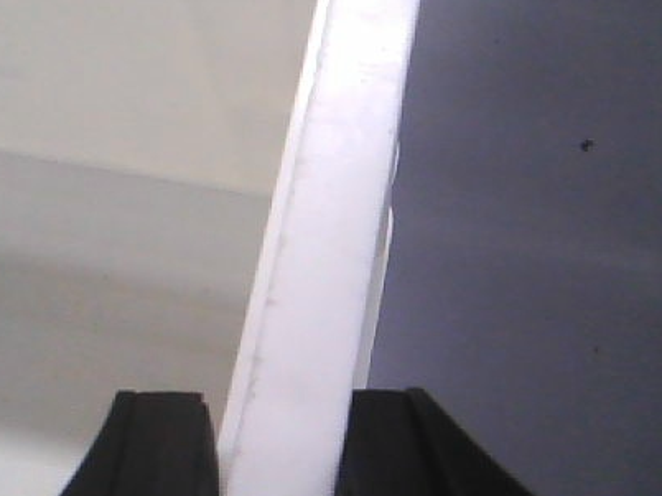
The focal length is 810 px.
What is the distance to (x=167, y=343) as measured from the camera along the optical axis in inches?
13.23

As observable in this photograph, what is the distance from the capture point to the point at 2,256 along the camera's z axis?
35.3 cm

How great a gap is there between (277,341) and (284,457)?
17mm

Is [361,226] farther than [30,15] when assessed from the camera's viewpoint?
No

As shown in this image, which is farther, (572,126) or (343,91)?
(572,126)

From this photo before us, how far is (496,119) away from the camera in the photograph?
1190 mm

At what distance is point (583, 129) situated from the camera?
1181 mm

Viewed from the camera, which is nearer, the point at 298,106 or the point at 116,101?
the point at 298,106

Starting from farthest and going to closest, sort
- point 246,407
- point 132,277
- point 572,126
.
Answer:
point 572,126 > point 132,277 > point 246,407

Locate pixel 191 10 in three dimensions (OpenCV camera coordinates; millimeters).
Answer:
(-44, -75, 253)

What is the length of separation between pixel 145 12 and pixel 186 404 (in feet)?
0.607

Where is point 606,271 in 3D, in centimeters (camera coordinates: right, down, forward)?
(34.3, 2.9, 105.8)

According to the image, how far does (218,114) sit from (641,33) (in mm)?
1303

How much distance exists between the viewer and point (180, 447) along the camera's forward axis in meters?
0.095

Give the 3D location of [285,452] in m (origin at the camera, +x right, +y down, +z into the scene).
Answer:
(-0.006, 0.026, 0.106)

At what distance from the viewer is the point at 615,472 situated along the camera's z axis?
1.019 meters

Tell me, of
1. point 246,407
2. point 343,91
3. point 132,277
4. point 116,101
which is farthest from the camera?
point 132,277

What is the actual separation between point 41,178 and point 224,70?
5.21 inches

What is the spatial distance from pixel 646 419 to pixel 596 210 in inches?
10.54

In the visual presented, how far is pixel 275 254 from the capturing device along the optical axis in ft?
0.415

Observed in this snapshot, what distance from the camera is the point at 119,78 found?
292 millimetres

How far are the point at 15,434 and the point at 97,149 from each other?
122 millimetres

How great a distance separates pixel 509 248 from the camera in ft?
3.458
